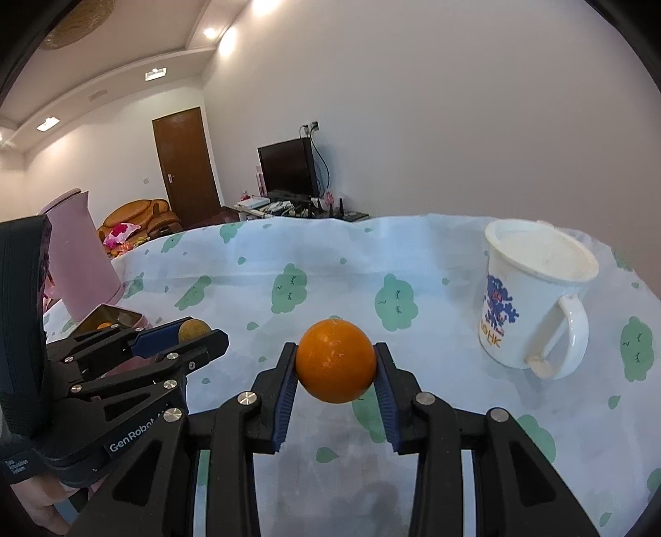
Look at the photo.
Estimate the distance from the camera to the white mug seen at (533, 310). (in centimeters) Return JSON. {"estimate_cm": 12.7}
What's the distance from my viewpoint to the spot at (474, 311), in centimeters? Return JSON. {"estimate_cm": 22.4}
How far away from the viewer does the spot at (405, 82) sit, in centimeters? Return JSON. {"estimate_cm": 90.8}
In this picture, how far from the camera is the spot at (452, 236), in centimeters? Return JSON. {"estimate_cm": 25.9}
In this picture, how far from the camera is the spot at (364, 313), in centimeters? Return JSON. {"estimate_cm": 24.8}
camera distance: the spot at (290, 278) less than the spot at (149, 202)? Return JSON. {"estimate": true}
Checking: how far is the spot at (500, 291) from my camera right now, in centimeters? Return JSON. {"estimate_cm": 14.8}
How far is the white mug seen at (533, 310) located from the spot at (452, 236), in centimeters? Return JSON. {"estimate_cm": 14.9}
